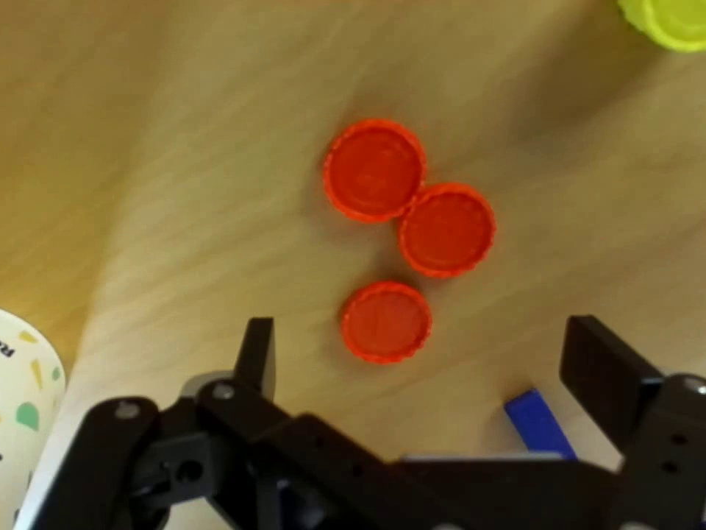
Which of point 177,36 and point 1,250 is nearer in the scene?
point 177,36

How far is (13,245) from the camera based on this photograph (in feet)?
0.555

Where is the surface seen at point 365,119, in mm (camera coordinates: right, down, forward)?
(4, -44, 163)

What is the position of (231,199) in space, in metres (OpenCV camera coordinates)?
(-0.039, -0.021, 0.170)

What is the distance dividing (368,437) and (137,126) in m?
0.147

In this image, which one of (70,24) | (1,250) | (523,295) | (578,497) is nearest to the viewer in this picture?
(578,497)

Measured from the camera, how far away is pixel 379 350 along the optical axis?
7.74 inches

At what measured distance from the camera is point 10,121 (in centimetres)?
15.3

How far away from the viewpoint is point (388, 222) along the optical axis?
17.9 centimetres

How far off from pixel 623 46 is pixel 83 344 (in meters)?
0.199

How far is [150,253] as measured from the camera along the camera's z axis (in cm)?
17.5

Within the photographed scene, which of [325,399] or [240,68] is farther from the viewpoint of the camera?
[325,399]

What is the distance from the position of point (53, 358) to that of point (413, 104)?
0.149 m

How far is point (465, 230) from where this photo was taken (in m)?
0.177

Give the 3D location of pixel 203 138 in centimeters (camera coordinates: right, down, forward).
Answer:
(-4.5, -3.8, 16.1)

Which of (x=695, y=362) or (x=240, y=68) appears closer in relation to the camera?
(x=240, y=68)

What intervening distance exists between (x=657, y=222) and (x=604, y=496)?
0.447ft

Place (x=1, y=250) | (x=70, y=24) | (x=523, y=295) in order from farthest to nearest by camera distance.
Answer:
1. (x=523, y=295)
2. (x=1, y=250)
3. (x=70, y=24)

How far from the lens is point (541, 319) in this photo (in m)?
0.204

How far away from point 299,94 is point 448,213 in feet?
0.194

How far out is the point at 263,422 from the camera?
0.329 ft

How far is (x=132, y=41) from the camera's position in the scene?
0.482ft

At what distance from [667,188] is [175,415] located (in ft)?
0.552
